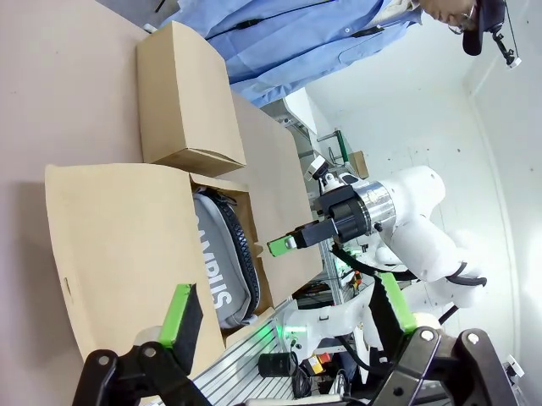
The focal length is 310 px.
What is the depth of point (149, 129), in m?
0.430
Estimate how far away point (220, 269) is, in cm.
45.1
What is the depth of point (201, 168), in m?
0.515
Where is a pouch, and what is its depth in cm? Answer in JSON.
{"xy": [222, 271], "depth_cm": 45.1}
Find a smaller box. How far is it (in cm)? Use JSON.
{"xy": [182, 110], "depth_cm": 41.1}
